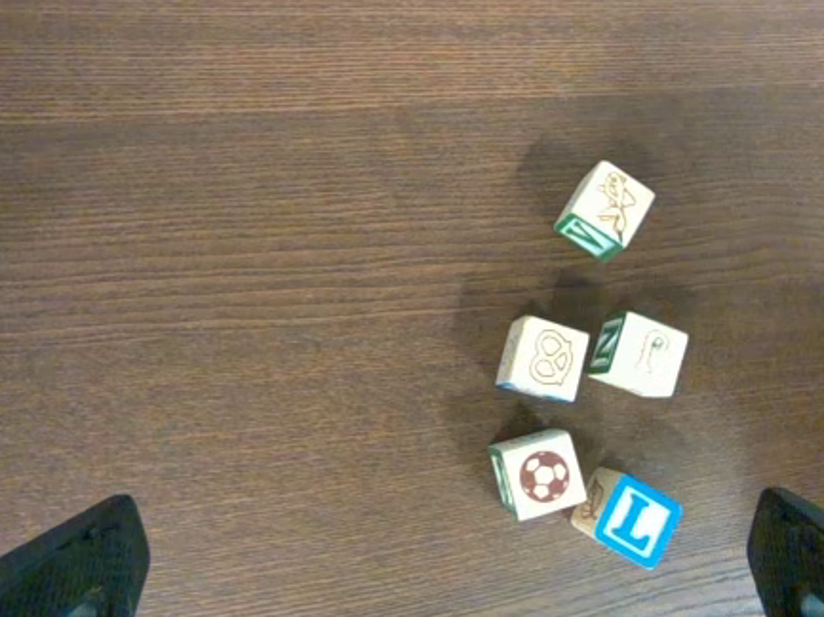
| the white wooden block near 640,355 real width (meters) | 0.036 |
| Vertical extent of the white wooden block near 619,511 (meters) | 0.033 |
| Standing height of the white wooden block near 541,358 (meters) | 0.032 |
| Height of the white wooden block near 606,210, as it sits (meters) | 0.032 |
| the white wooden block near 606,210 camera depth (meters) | 0.279 |
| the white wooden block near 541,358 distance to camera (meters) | 0.265 |
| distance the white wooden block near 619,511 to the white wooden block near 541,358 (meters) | 0.071 |
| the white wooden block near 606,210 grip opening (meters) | 0.033 |
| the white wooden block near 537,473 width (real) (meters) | 0.034 |
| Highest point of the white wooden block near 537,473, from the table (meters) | 0.032 |
